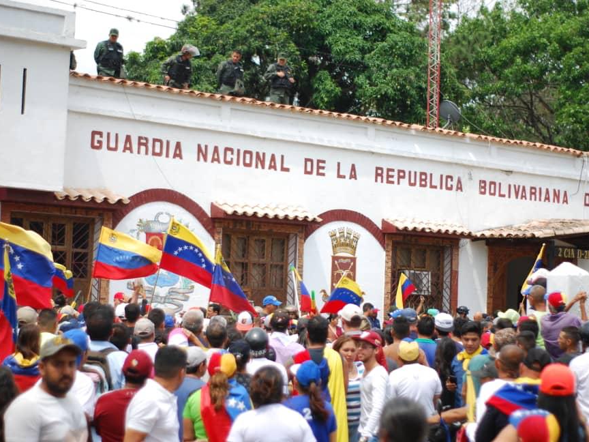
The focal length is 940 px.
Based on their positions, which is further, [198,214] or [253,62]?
[253,62]

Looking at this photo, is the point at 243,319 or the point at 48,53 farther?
the point at 48,53

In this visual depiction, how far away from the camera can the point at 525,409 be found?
5389 mm

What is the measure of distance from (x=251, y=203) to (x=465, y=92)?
16.2 meters

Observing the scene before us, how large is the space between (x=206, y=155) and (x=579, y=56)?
16.8 metres

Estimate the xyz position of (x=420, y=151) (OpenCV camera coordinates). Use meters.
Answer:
(2.72, -1.49, 20.15)

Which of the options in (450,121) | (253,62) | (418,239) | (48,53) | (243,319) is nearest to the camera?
(243,319)

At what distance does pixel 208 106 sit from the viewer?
17559 mm

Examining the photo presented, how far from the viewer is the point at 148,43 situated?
108 feet

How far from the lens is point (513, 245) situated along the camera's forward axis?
2098 centimetres

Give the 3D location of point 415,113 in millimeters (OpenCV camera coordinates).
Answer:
(3816, -3386, 29551)

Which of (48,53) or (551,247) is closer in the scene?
(48,53)

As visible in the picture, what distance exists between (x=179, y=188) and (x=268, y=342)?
9.40 meters

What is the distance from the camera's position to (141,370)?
241 inches

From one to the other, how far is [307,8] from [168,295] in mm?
16463

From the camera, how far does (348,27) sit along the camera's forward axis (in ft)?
103

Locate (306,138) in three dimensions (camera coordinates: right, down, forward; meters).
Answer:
(0.24, -1.65, 18.66)

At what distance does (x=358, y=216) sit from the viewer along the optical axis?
19.2 metres

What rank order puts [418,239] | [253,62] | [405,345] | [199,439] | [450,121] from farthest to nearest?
[253,62] → [450,121] → [418,239] → [405,345] → [199,439]

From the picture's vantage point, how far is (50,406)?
5248 millimetres

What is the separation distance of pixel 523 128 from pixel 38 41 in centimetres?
2328

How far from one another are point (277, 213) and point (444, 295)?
4.64 meters

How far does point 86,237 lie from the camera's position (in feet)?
53.3
